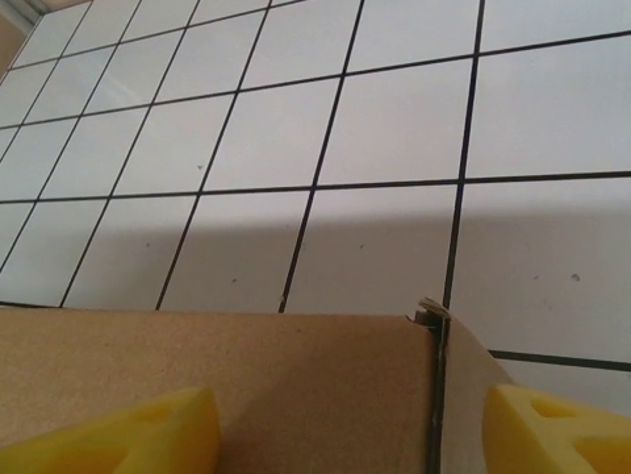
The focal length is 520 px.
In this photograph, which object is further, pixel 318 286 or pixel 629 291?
pixel 318 286

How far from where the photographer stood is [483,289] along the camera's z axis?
0.266 metres

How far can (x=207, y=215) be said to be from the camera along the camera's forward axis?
1.257ft

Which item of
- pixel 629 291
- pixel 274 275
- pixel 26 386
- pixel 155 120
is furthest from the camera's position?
pixel 155 120

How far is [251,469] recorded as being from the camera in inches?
3.64

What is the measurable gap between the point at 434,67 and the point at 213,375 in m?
0.304

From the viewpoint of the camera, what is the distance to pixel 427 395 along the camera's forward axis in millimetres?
92

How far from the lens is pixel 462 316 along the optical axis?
26.5cm

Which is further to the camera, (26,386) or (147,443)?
(26,386)

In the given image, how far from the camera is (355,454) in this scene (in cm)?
8.9

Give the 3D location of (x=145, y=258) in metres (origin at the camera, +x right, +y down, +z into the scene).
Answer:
(-0.126, 0.016, 0.391)

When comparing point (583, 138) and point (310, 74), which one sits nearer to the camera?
point (583, 138)

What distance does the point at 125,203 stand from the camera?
0.433 metres

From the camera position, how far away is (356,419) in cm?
9.2

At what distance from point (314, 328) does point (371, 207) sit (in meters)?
0.224

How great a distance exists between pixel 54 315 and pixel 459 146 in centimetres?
24.8

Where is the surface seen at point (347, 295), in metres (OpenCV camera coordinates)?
(0.019, 0.034, 0.301)

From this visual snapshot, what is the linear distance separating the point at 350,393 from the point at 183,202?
13.02 inches

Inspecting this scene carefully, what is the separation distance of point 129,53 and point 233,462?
54.5 cm

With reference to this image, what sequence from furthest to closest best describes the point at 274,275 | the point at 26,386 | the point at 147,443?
the point at 274,275 → the point at 26,386 → the point at 147,443

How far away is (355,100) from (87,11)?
0.464 m

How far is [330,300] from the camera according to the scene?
11.96 inches

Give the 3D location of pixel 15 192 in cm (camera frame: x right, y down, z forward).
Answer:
(-29.6, -4.4, 52.1)
